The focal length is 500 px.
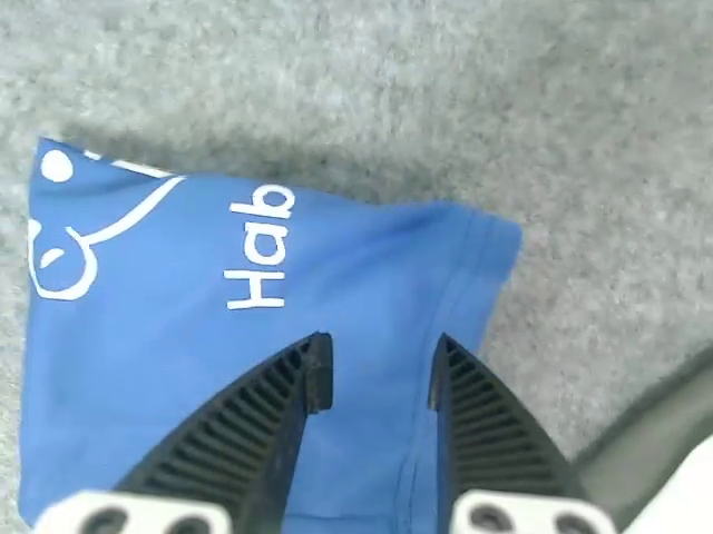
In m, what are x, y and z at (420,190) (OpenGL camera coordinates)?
(0.021, 0.030, -0.194)

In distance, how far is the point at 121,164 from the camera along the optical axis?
7.12 inches

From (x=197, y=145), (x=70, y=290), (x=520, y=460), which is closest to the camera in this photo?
(x=520, y=460)

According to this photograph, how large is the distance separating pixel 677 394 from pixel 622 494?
0.160 ft

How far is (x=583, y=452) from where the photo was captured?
23.4cm

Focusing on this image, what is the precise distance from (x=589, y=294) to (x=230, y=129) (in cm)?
15.7

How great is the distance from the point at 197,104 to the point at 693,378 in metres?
0.227

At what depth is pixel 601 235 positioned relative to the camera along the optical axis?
0.201 meters

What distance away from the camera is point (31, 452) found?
17.4 centimetres

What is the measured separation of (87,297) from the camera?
0.165 m

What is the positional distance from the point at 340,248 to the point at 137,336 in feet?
0.247

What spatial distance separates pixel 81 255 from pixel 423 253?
117mm

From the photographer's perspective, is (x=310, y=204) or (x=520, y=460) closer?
(x=520, y=460)

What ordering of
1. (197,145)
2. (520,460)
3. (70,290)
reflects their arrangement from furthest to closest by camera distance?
(197,145) > (70,290) > (520,460)

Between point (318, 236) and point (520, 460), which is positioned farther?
point (318, 236)

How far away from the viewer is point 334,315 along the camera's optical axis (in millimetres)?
179

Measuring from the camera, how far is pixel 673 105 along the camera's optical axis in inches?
7.35

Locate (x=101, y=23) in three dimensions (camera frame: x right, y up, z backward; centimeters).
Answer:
(-9.1, 8.4, -17.2)

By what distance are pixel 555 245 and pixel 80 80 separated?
187mm

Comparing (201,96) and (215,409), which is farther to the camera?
(201,96)

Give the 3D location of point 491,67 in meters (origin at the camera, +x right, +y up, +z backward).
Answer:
(0.045, 0.072, -0.181)

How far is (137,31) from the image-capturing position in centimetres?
17.3

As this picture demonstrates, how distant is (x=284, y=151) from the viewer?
18.7cm
